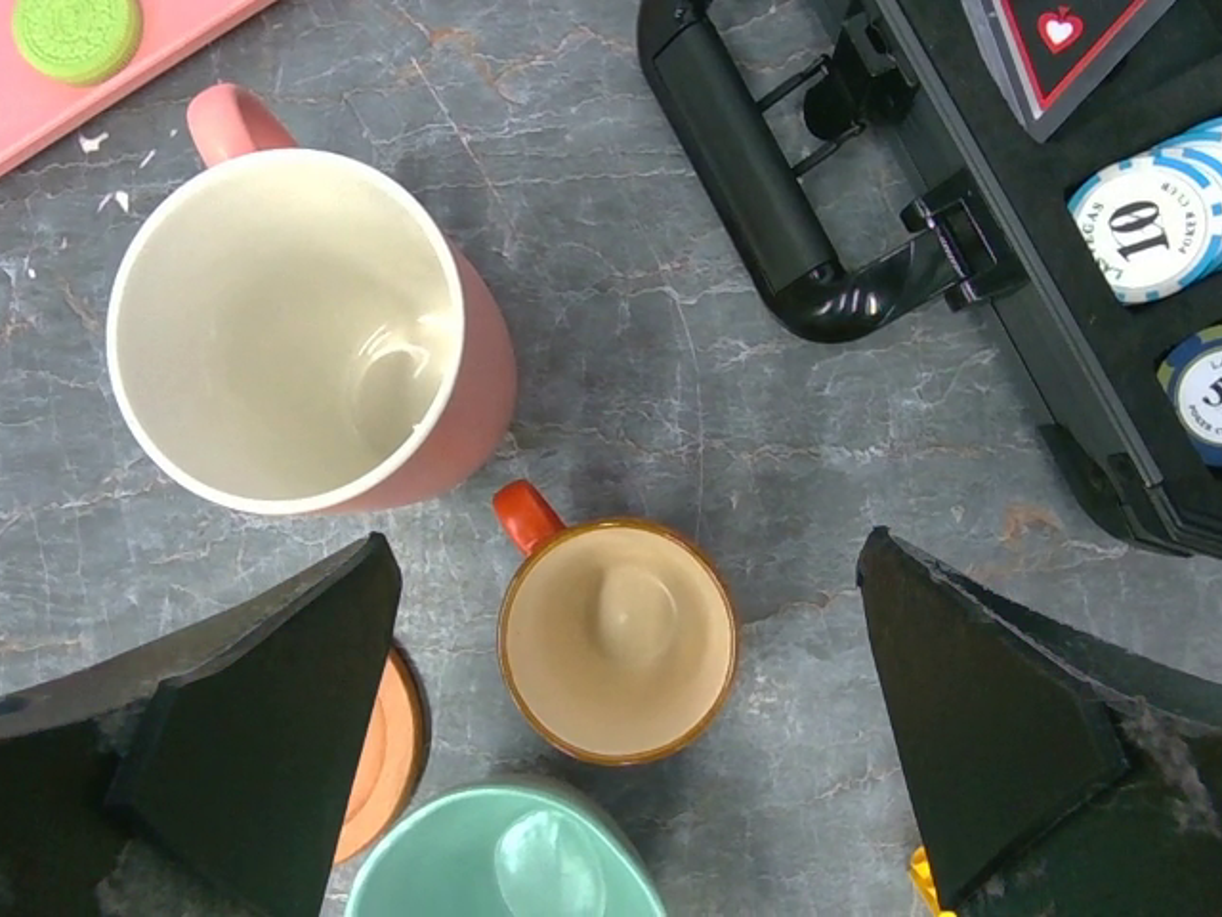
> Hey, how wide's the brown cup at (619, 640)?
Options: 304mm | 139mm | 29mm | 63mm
63mm
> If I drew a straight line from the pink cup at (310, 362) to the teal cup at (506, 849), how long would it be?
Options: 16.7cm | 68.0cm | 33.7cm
16.7cm
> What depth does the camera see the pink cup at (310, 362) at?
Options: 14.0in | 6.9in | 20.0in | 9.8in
9.8in
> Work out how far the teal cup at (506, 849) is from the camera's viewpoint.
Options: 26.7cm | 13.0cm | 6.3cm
26.7cm
